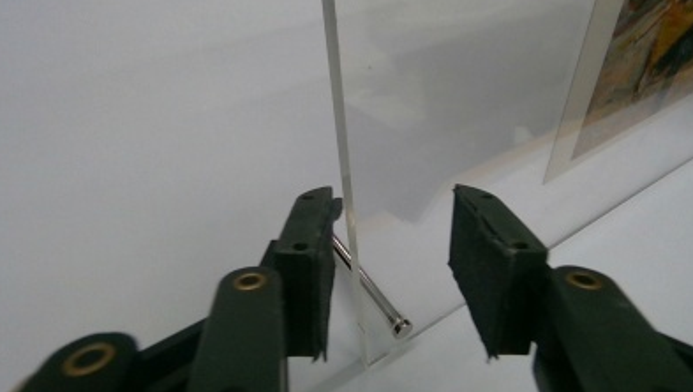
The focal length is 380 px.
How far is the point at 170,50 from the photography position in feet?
0.876

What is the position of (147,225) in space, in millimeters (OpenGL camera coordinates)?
(-91, -13, -177)

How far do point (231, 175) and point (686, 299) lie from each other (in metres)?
0.214

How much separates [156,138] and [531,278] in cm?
20.3

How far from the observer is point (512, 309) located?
0.076 m

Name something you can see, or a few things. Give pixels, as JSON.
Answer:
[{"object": "metal pin", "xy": [369, 290]}]

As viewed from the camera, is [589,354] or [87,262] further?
[87,262]

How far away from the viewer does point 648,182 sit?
0.207 m

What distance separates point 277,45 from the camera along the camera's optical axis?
0.275m

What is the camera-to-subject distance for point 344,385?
13.5cm

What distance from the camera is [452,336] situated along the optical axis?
0.147m

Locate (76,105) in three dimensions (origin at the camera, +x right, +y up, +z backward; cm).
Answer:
(-15.9, 5.4, -22.8)

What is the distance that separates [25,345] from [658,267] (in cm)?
26.1

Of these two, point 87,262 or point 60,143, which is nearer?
point 87,262

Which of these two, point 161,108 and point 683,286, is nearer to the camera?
point 683,286

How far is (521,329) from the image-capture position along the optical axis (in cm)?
7.7

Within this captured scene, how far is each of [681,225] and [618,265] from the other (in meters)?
0.049

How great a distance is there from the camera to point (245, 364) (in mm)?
55
